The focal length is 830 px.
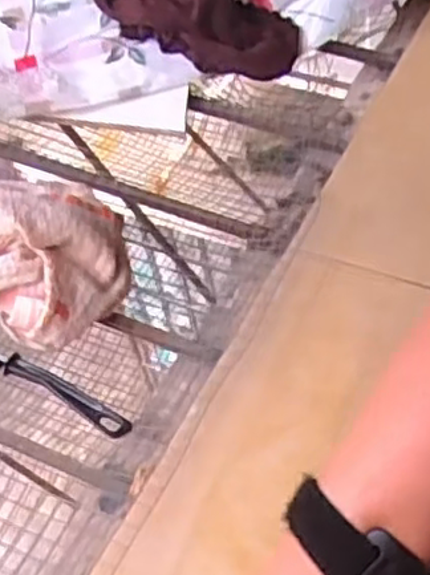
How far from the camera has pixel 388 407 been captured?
30.7 cm

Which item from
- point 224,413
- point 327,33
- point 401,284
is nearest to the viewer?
point 224,413

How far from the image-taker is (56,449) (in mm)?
528

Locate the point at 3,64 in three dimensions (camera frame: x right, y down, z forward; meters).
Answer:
(-0.175, -0.184, 0.737)

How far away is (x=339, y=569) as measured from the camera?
0.949 ft

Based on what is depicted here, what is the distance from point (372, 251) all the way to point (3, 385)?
265mm

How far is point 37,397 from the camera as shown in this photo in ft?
1.82

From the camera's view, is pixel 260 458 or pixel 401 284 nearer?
pixel 260 458

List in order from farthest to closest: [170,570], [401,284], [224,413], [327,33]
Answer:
1. [327,33]
2. [401,284]
3. [224,413]
4. [170,570]

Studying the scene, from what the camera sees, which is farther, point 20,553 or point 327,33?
point 327,33

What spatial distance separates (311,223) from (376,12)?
0.25 m

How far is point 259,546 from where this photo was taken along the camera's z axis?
453 millimetres

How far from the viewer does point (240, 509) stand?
1.538 ft

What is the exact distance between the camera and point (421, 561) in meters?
0.29

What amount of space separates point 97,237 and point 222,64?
0.700ft

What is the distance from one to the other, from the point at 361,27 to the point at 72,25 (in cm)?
25.1

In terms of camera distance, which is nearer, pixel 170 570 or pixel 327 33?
pixel 170 570

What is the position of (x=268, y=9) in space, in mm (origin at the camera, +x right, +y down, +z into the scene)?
(48, -235, 739)

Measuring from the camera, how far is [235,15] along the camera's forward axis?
72.1 cm

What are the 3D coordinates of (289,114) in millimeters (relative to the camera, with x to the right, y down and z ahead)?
(62, -138, 689)

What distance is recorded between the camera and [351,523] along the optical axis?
294 mm

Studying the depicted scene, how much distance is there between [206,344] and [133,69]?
265 mm

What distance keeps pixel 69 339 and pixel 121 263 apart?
6.6cm
